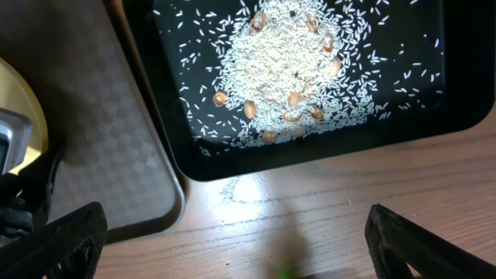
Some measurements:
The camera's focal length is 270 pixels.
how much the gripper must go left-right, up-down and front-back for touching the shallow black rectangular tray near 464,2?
About 18.4 centimetres right, 7.7 centimetres up and 16.3 centimetres forward.
